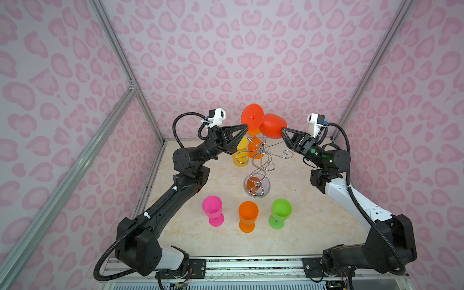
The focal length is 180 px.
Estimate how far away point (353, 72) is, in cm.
92.1
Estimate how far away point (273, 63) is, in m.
0.90
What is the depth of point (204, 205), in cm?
77.8
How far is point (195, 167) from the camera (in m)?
0.53
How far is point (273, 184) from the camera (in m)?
1.01
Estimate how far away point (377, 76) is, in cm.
87.7
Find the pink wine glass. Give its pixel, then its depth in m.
(212, 205), 0.792 m
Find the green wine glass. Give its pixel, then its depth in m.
(282, 209), 0.807 m
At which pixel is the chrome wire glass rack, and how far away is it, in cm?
(257, 185), 98.4 cm
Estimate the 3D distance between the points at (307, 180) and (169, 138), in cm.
94.0
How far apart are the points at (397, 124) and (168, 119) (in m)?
1.19
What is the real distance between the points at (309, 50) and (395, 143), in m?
0.57
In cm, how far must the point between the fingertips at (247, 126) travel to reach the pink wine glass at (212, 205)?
43.2
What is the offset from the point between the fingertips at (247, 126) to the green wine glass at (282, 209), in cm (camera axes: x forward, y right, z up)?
28.6, 16.9, -32.7
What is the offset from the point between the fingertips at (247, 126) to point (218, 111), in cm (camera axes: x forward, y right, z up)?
4.1, -8.7, 5.5
